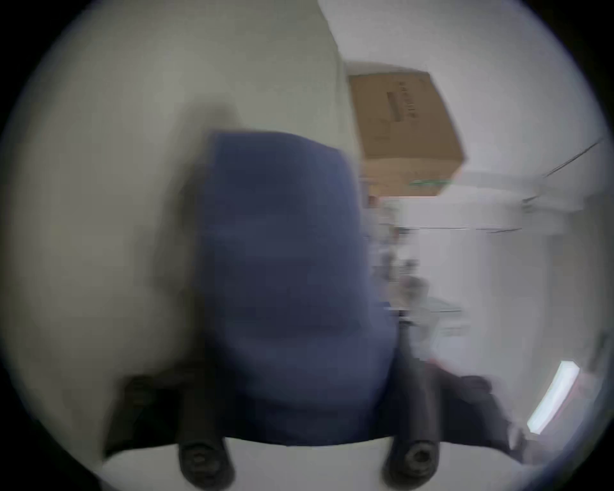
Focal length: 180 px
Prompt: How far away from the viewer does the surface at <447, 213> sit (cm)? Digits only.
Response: 213.1

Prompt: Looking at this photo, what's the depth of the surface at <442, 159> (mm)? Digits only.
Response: 566

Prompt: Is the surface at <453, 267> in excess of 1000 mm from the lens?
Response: yes

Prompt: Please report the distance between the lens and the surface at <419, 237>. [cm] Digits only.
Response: 257.7

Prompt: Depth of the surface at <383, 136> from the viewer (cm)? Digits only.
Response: 66.7

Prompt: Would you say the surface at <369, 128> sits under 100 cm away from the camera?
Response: yes

